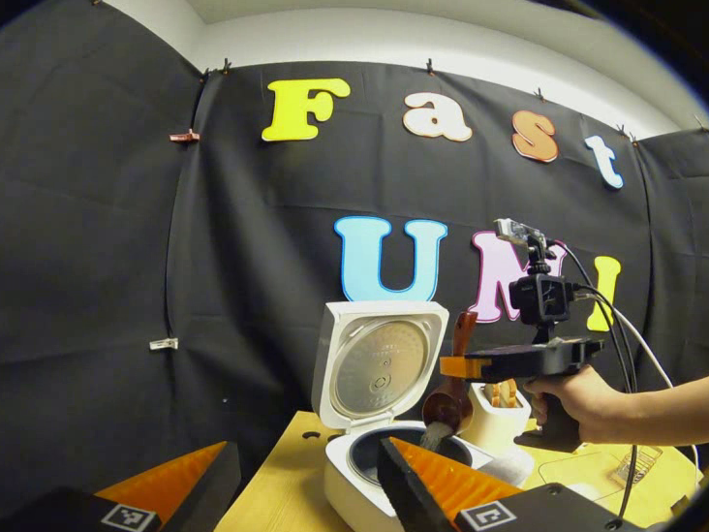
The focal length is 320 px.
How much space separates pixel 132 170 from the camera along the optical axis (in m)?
0.626

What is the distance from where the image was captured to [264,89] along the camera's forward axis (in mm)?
901

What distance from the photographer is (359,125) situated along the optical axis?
90.4 cm

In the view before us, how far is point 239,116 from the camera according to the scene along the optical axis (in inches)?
34.93

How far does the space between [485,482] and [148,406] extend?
88.2 centimetres

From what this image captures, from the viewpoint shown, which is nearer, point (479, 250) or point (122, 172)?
point (122, 172)

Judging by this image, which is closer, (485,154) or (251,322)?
(251,322)

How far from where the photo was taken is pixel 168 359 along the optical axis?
2.434 ft

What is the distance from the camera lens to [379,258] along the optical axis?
34.33 inches

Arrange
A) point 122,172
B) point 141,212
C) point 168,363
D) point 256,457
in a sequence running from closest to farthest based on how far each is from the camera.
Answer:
point 122,172, point 141,212, point 168,363, point 256,457

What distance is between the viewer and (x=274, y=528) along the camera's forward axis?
1.002ft

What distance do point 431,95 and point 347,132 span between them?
37.1 cm

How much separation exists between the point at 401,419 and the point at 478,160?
954 mm

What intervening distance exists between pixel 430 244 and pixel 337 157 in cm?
39.9

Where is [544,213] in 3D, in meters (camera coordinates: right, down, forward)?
(0.654, -0.219, 0.904)

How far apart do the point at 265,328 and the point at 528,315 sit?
2.255ft

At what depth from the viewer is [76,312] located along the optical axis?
452 millimetres

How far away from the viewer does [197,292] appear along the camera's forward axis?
2.687ft

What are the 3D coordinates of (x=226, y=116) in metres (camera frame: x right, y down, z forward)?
(-0.403, -0.597, 0.884)

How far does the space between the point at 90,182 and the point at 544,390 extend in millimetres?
920

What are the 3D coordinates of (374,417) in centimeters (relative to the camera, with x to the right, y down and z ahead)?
(4.5, 30.2, 49.2)

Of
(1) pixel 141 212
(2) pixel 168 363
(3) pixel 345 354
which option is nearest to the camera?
(3) pixel 345 354

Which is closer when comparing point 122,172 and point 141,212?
point 122,172
